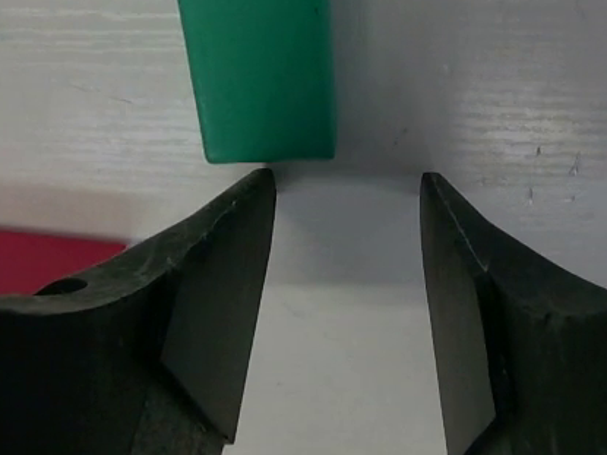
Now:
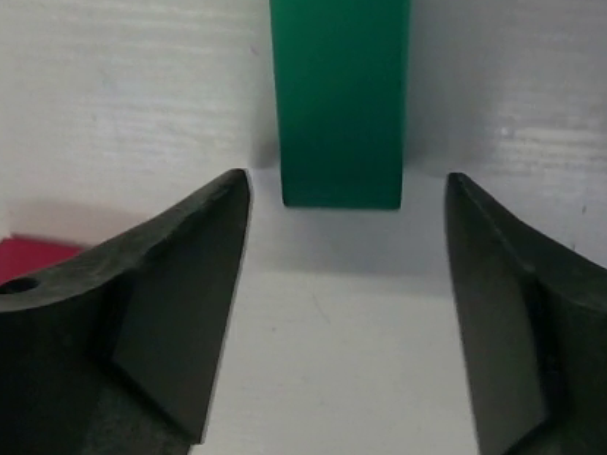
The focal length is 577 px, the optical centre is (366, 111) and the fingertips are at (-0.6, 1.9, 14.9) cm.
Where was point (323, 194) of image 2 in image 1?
[250, 147]
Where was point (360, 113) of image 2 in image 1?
[277, 48]
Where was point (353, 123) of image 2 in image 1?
[271, 61]
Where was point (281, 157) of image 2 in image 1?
[197, 105]
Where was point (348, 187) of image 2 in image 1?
[275, 137]
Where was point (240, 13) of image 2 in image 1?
out of view
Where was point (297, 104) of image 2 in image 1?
[207, 42]
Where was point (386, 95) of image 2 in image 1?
[303, 26]
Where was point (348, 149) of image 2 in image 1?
[269, 92]
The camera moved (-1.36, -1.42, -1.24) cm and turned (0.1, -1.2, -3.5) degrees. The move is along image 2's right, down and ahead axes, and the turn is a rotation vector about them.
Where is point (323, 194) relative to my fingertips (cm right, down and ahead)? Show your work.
Same point in image 1: (250, 147)
Lens distortion: small
With the camera's turn undone = (250, 147) rotated by (-0.1, 1.2, 3.5) degrees = (261, 141)
Disparity in x = 261 − 323 = -62 px
Pixels from centre = 261 − 366 = -105 px
Depth = (focal length × move right − pixels from centre × move ahead) ÷ disparity = (577 × (-1.36) − (-105) × (-1.24)) ÷ (-62) = (-784.72 − 130.2) ÷ (-62) = -914.92 ÷ (-62) = 14.8 cm
Right of the camera = (x − centre x) × depth ÷ focal length = (323 − 366) × 14.8 ÷ 577 = -1.1 cm
Down from the camera = (y − centre y) × depth ÷ focal length = (194 − 111) × 14.8 ÷ 577 = 2.1 cm
Offset = (right, down, depth) − fingertips = (-1.1, 2.1, 14.8) − (-0.6, 1.9, 14.9) = (-0.5, 0.2, -0.1) cm
Between the fingers? yes
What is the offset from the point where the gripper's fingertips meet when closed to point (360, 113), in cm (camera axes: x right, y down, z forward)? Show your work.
Same point in image 1: (277, 48)
Lens distortion: small
With the camera's turn undone = (277, 48) rotated by (-0.1, 1.2, 3.5) degrees = (293, 44)
Disparity in y = 44 − 113 = -69 px
Pixels from centre = 44 − 111 = -67 px
Depth = (focal length × move down − pixels from centre × move ahead) ÷ disparity = (577 × (-1.42) − (-67) × (-1.24)) ÷ (-69) = (-819.34 − 83.08) ÷ (-69) = -902.42 ÷ (-69) = 13.1 cm
Right of the camera = (x − centre x) × depth ÷ focal length = (360 − 366) × 13.1 ÷ 577 = -0.1 cm
Down from the camera = (y − centre y) × depth ÷ focal length = (113 − 111) × 13.1 ÷ 577 = 0.0 cm
Offset = (right, down, depth) − fingertips = (-0.1, 0.0, 13.1) − (-0.6, 1.9, 14.9) = (0.5, -1.9, -1.8) cm
Between the fingers? no
